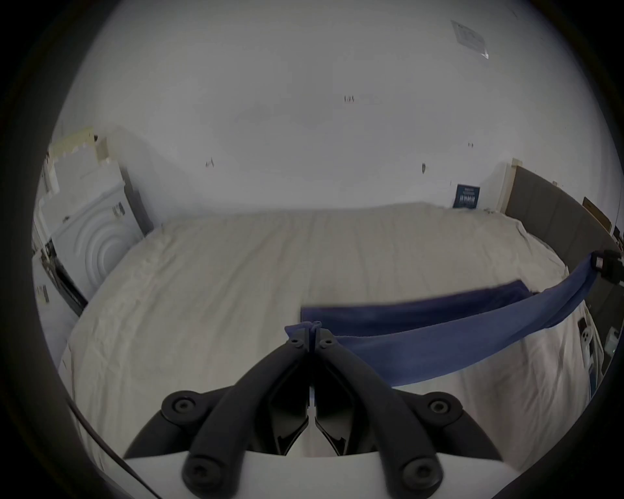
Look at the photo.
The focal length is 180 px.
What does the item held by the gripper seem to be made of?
It seems to be made of soft fabric.

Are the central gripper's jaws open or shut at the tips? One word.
Shut

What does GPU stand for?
Graphics processing unit

Depth of the surface at x=302, y=215 from the viewer?
720 mm

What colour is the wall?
White

